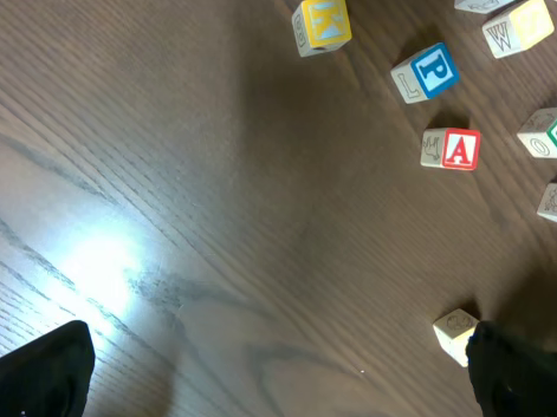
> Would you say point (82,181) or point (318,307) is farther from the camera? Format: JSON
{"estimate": "point (318,307)"}
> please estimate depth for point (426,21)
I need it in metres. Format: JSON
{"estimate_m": 0.296}
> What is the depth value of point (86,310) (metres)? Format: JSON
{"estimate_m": 0.283}
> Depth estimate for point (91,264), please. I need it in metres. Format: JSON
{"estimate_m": 0.279}
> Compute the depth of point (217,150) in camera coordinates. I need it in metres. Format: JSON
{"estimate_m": 0.282}
